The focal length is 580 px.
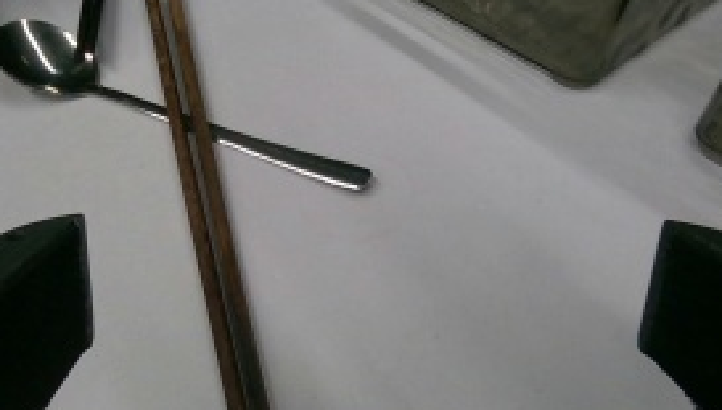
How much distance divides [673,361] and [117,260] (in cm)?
15.6

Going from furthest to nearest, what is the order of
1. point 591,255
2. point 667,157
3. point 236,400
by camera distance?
point 667,157 > point 591,255 > point 236,400

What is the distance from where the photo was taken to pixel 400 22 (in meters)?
0.256

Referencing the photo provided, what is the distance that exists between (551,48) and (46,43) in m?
0.210

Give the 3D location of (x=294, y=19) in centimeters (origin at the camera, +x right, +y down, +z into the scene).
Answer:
(-3.1, -8.6, 26.3)

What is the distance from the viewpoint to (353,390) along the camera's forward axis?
15.4 cm

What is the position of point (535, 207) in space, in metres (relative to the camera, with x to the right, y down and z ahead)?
(0.055, 0.001, 0.190)

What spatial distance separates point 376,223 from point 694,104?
125 mm

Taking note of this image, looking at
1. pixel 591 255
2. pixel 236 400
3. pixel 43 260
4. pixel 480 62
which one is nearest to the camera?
pixel 43 260

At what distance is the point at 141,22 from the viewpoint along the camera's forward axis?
27.1 cm

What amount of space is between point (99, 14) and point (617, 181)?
23.4cm

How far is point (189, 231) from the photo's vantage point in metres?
0.190

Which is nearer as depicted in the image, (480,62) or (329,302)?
(329,302)

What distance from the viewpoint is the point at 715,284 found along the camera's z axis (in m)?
0.083

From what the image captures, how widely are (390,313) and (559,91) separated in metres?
0.114

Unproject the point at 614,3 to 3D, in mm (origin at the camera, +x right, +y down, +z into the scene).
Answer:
(84, -67, 198)

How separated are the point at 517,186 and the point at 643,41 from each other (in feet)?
0.286

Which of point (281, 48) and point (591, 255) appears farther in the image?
point (281, 48)

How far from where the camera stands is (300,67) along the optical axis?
0.241 metres

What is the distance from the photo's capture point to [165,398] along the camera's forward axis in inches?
6.06

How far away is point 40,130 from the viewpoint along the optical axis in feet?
0.739

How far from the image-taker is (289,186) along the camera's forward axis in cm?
20.0

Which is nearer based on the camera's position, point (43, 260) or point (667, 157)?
point (43, 260)
